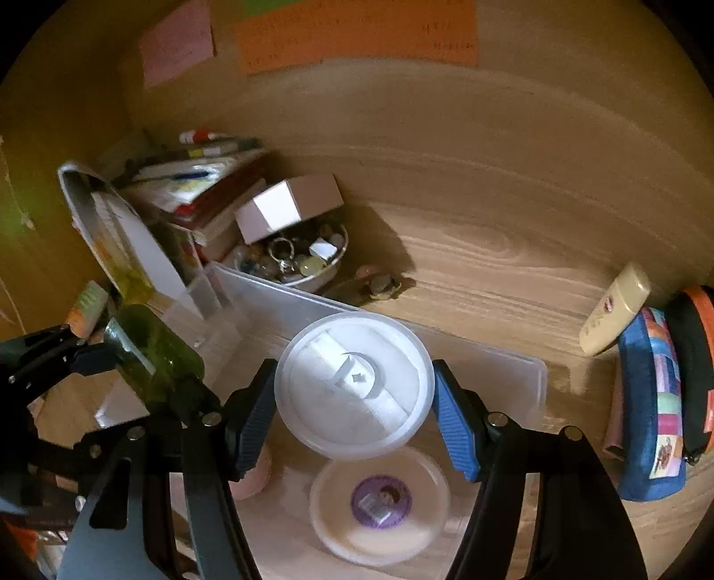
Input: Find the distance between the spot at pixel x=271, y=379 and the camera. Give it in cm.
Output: approx. 10.6 cm
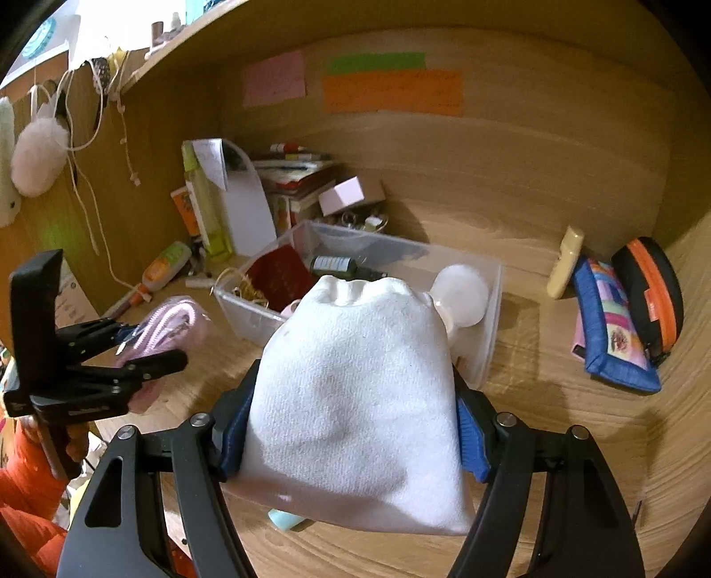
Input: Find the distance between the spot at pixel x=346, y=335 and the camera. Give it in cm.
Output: approx. 10.1 cm
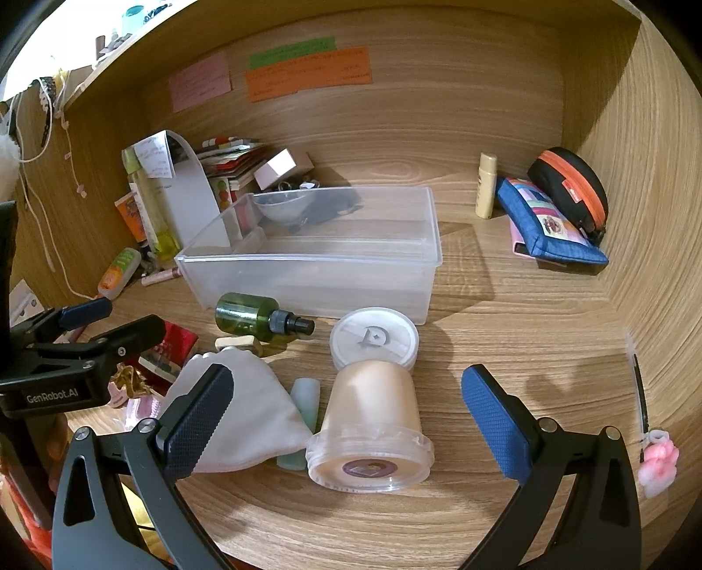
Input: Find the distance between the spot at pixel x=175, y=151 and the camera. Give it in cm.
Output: approx. 29.5 cm
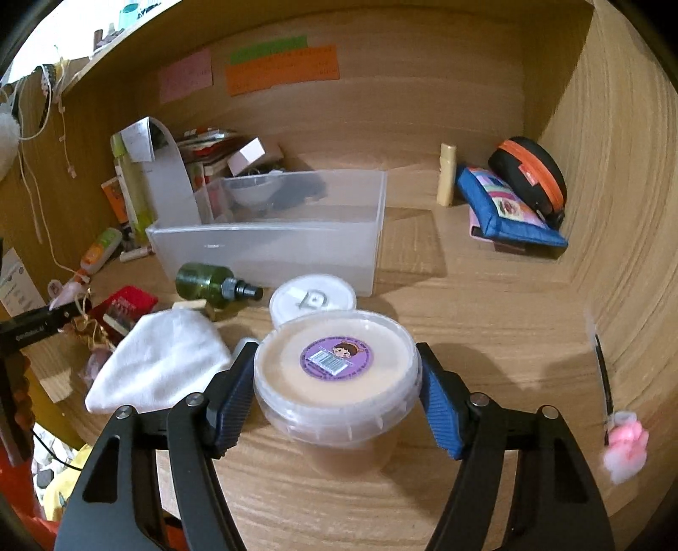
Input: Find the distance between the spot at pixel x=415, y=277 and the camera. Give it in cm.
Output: approx. 26.1 cm
